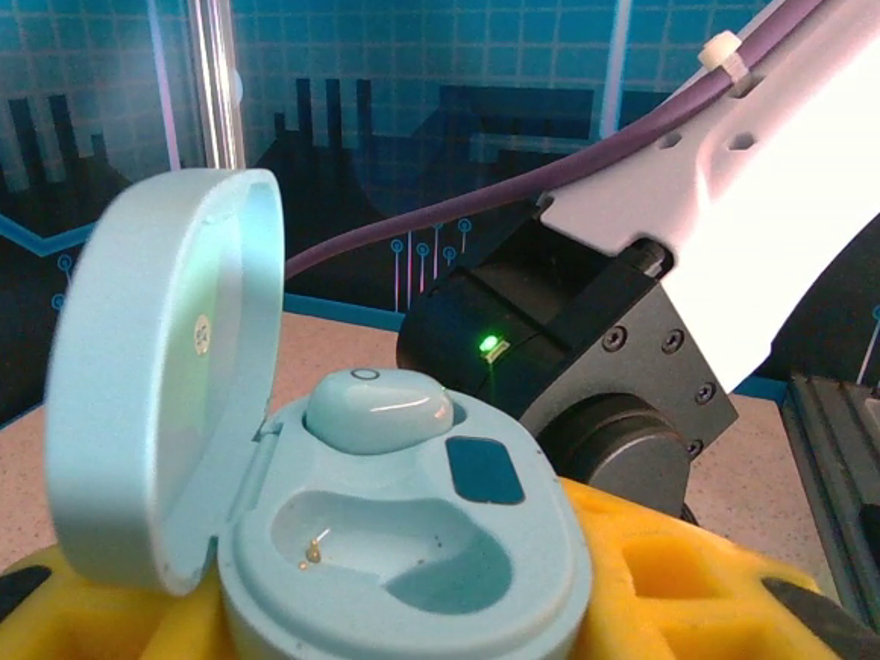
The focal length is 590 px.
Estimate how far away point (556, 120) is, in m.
0.65
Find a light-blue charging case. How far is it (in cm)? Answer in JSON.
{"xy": [440, 546], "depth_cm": 6.1}
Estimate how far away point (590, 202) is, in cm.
15.6
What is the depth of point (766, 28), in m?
0.15
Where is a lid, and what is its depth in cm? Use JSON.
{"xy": [187, 408], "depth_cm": 7.0}
